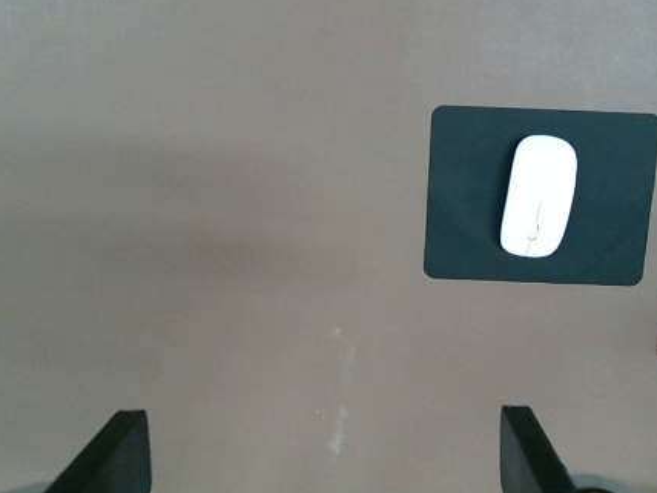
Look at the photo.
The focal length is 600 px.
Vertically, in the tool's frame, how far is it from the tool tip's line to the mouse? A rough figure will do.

6 cm up

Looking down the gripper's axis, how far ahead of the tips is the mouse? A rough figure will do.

38 cm

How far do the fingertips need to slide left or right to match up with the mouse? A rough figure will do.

17 cm to the right

